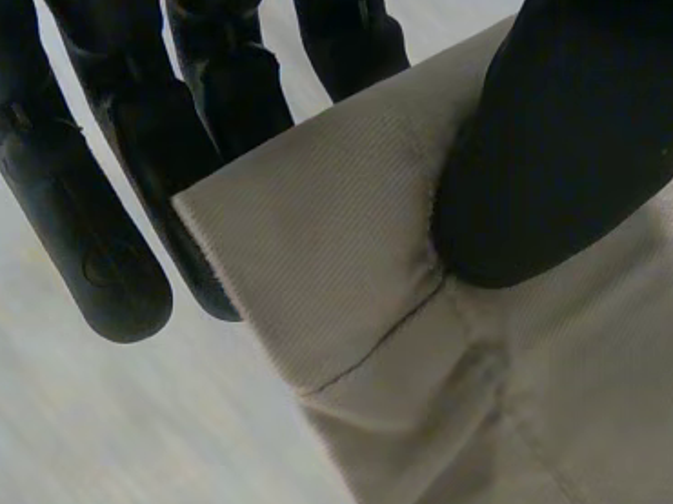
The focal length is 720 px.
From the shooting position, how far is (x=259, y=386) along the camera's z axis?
592 mm

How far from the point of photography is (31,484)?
1.790 ft

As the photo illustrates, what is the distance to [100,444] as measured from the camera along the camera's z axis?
56.0 cm

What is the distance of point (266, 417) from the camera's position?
23.26 inches

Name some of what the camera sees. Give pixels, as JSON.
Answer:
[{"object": "shorts", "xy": [602, 432]}]

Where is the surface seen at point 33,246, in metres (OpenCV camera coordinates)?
(-0.241, -0.004, 0.562)

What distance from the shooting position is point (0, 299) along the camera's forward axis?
1.820 feet

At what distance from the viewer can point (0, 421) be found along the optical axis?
0.55 meters

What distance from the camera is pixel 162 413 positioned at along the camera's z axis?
573mm

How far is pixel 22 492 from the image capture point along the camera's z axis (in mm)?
544
